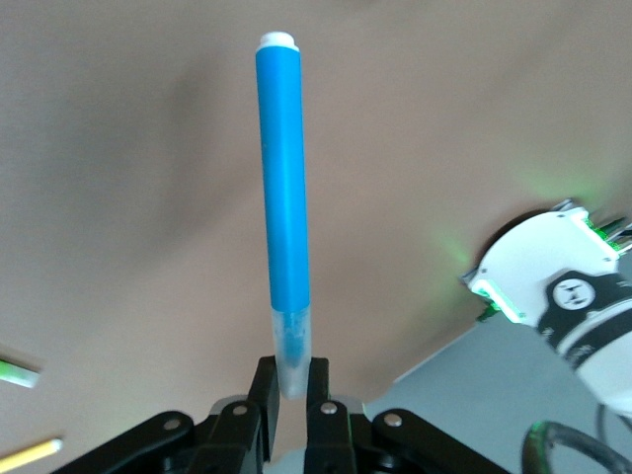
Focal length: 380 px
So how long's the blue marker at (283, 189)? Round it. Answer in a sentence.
Judging from the image, the blue marker at (283, 189) is about 13 centimeters long.
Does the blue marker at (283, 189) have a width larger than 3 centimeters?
no
